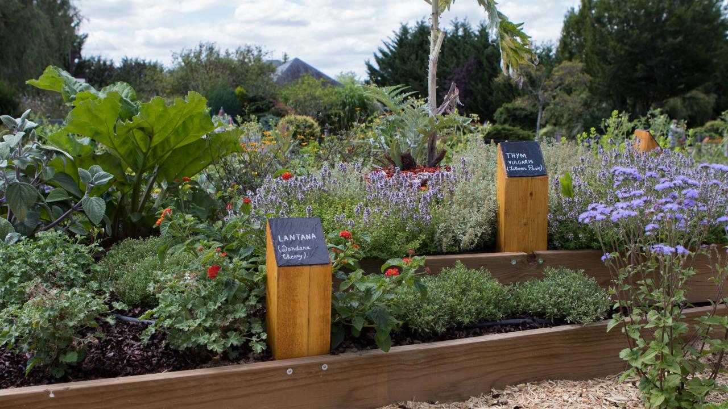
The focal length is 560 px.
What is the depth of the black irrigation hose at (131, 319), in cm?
255.7
